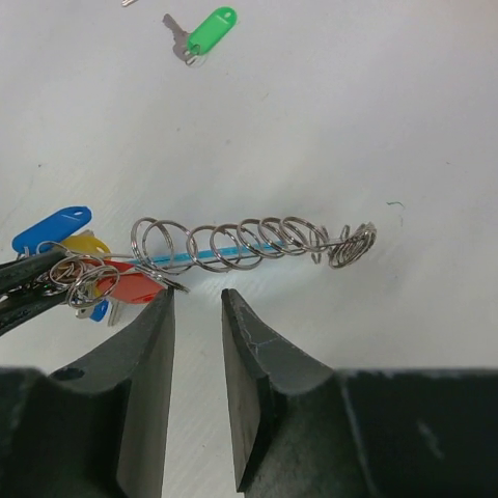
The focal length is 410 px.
Is it more than 0.1 meters in a straight line from the gripper's fingertips to the blue tag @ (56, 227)?
no
Does the gripper's pointing line pass within 0.0082 meters of the green key?
no
With the blue tag as the destination, does the green key travel closer to the camera or farther from the camera?
closer
